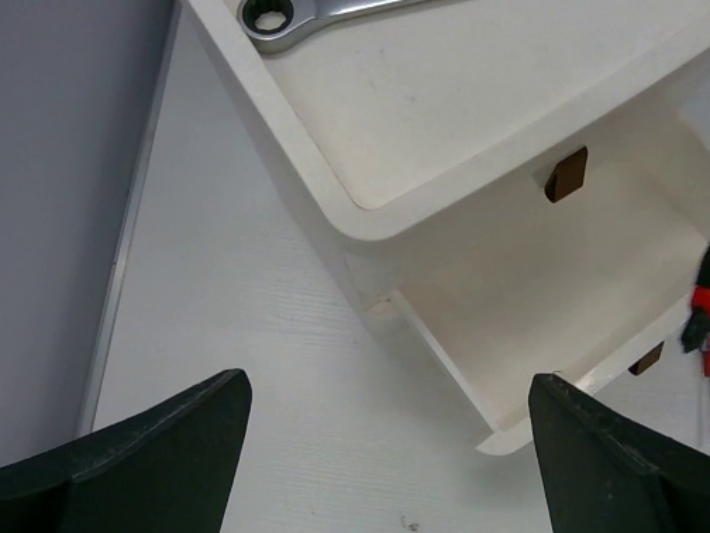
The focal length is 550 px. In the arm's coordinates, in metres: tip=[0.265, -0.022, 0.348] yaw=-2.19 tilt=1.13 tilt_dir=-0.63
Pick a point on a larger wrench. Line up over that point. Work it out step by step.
Larger wrench: at (303, 11)
Going straight down, the gripper lands at: (391, 438)
Error right in the image ≈ -0.047 m
Error up in the image ≈ 0.202 m
Image right, in the arm's axes = (cos(yaw), sin(yaw)) = (cos(-2.19), sin(-2.19)) = (-0.580, -0.814)
Image up, in the arm's axes = (-sin(yaw), cos(yaw)) = (0.814, -0.580)
Move = error right × image right + error up × image up = -0.047 × (-0.580, -0.814) + 0.202 × (0.814, -0.580) = (0.192, -0.079) m
Target = tip + move = (0.265, -0.022) + (0.192, -0.079) = (0.457, -0.101) m
Distance to move = √(0.192² + (-0.079)²) = 0.208 m
Already lined up (within 0.02 m)? 0.208 ≥ 0.02, so no
